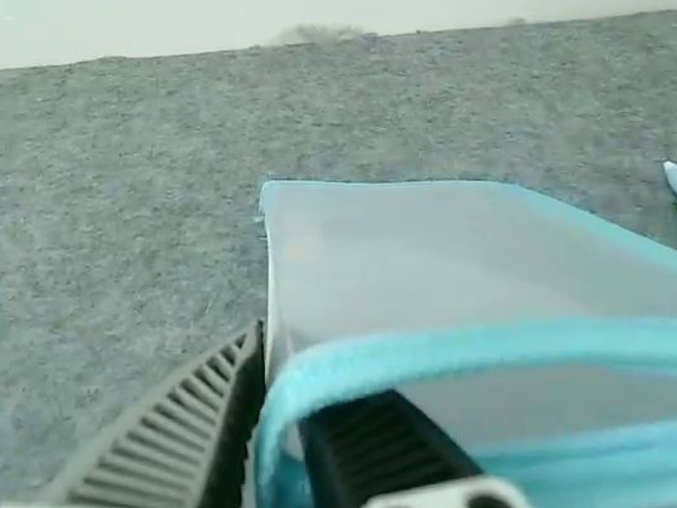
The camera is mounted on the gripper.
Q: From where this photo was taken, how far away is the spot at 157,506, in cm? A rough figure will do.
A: 8 cm
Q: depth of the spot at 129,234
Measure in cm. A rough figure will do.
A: 30 cm
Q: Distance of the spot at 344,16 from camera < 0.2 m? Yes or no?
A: no
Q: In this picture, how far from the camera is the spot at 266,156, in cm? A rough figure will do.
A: 34 cm
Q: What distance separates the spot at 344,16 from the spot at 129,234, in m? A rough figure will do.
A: 0.25 m
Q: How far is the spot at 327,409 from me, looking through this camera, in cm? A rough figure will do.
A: 10 cm
